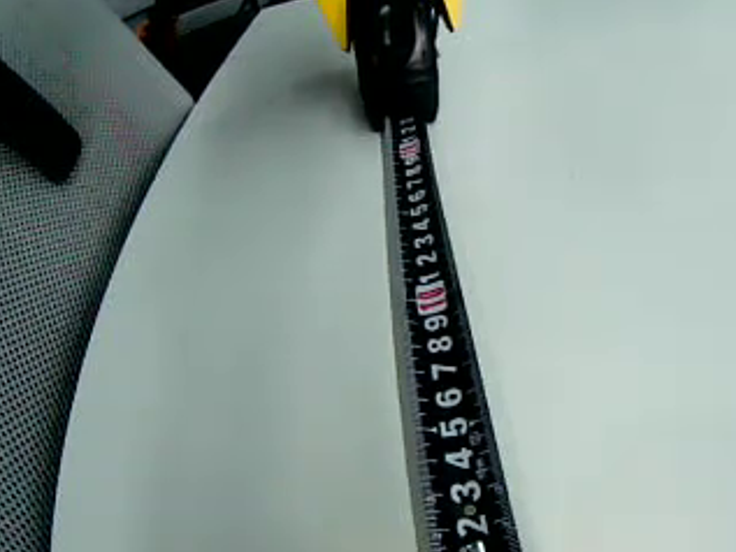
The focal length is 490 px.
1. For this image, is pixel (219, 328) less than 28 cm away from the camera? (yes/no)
Yes.
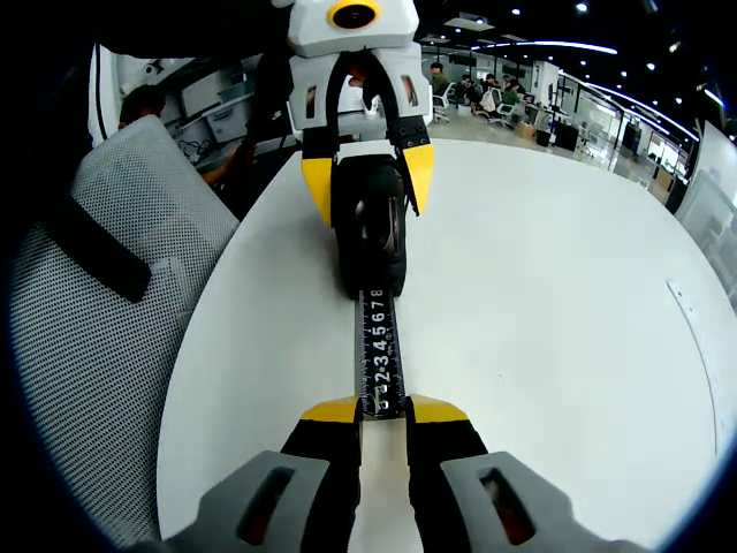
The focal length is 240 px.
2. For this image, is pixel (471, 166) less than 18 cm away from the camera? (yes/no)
No.
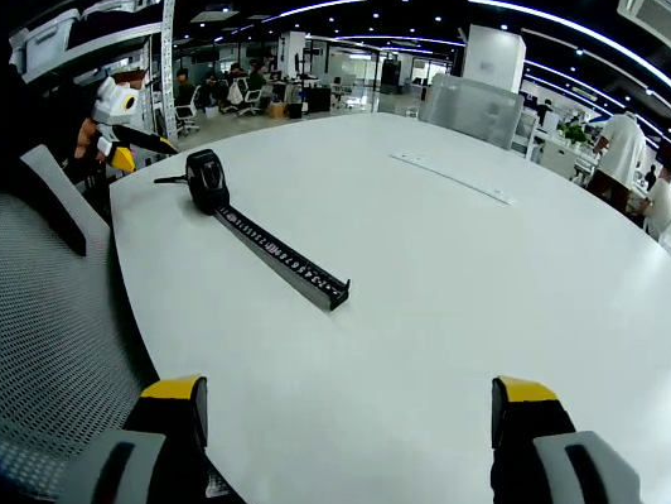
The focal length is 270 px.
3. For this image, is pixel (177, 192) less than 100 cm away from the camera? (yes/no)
Yes.
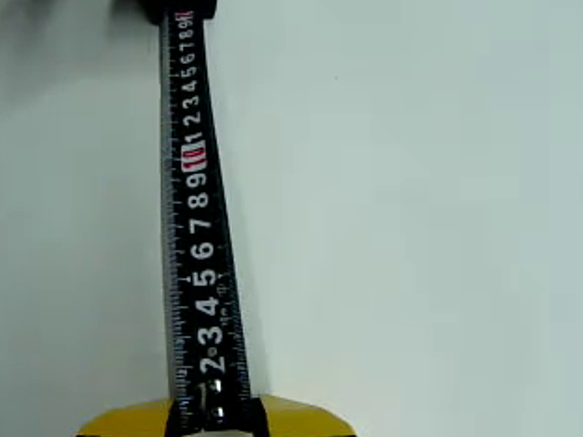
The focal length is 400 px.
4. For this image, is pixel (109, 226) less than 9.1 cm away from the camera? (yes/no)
No.
